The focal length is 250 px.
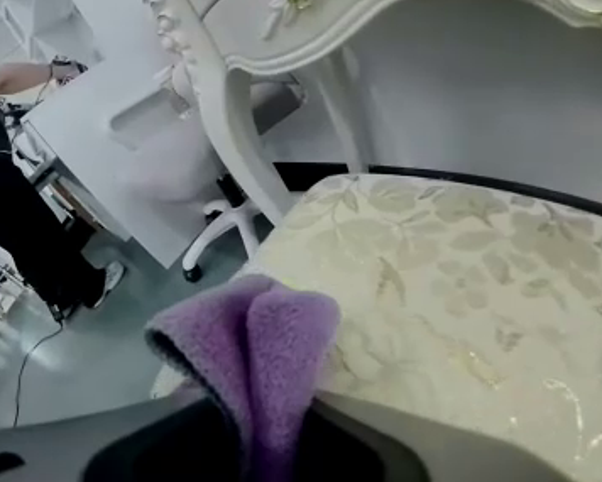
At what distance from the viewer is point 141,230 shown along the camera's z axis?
816 millimetres

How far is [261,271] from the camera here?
164mm

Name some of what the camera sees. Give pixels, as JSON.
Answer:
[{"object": "cushioned seat", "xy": [526, 330]}, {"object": "purple cloth", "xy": [259, 344]}]

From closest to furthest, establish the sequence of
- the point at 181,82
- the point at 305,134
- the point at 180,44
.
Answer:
the point at 180,44
the point at 181,82
the point at 305,134

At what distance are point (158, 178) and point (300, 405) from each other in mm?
501

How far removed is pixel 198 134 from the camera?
1.628 ft

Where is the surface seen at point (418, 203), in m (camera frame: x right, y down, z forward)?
(0.075, -0.024, 0.160)

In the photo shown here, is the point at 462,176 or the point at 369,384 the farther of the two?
the point at 462,176

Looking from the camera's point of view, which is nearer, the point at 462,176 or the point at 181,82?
the point at 181,82

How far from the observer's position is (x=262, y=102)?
529 mm

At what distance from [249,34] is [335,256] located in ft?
0.755

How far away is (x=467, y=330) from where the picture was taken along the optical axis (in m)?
0.099

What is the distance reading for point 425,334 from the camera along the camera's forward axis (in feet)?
0.343

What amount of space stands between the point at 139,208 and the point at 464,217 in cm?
94.2

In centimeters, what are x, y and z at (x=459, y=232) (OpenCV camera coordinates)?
(8.8, -0.6, 13.5)

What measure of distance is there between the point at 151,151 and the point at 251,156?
387mm

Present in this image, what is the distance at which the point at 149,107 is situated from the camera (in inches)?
29.13

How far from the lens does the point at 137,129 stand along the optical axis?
2.381 feet
